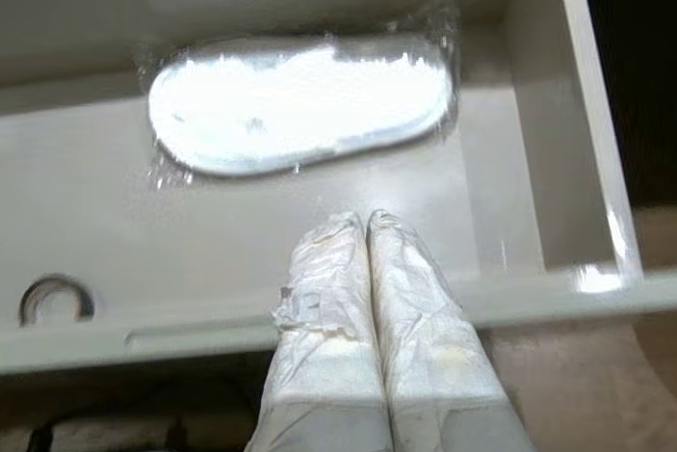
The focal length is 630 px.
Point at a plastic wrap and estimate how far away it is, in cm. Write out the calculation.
Position in the image: (267, 101)
Edge pixels: (150, 120), (456, 70)
Size in the image = √((456 - 150)² + (120 - 70)²) = 310 px
Actual size ≈ 27.9 cm
Depth = focal length · actual size / size in the image = 630 · 27.9 / 310 = 56.7 cm
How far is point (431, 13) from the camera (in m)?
0.546
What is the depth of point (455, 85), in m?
0.569
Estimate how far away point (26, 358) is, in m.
0.359
